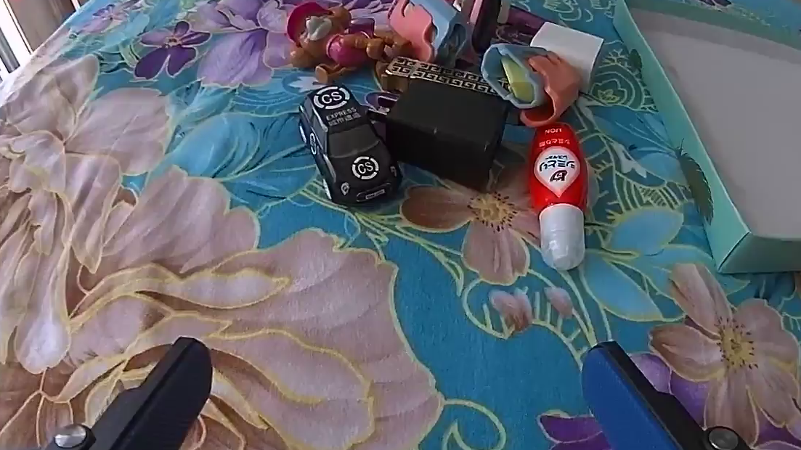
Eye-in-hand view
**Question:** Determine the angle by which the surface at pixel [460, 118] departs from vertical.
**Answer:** approximately 89 degrees

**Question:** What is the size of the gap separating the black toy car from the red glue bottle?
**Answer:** approximately 6 cm

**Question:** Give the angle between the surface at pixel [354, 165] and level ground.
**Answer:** approximately 13 degrees

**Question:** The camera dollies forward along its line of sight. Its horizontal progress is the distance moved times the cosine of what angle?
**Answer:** approximately 55 degrees

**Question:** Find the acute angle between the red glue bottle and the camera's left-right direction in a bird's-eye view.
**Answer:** approximately 87 degrees

